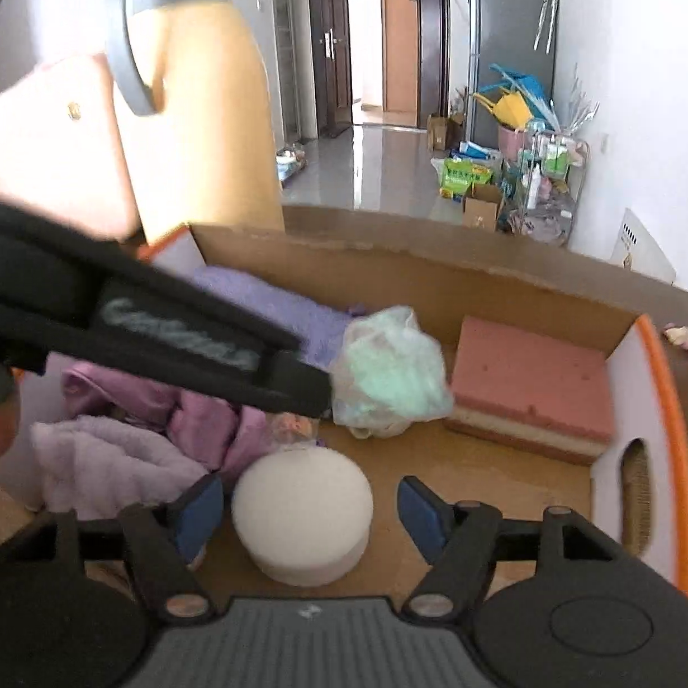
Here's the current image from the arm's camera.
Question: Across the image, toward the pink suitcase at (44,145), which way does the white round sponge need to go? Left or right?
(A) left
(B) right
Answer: (A)

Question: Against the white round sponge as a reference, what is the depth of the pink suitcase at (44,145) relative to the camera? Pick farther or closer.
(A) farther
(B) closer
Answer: (A)

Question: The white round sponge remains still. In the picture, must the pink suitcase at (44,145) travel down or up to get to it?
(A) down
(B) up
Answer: (A)

